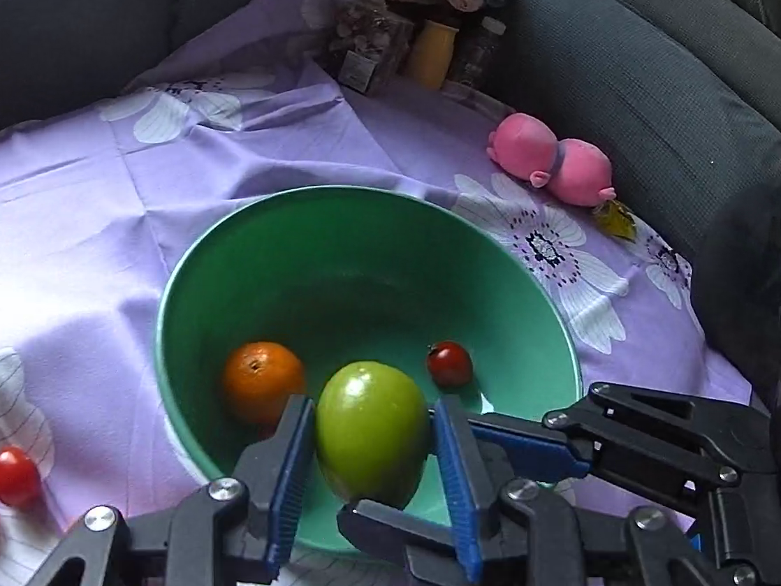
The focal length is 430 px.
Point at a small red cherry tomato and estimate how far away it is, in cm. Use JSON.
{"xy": [449, 364], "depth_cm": 26.0}
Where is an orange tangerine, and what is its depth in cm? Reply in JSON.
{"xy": [263, 380], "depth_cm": 20.0}
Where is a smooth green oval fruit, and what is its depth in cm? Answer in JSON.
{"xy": [372, 434], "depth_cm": 10.4}
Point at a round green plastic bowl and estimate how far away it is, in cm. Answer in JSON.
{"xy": [524, 283], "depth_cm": 25.1}
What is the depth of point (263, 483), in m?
0.081
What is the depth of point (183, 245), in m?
0.275
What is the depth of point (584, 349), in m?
0.346
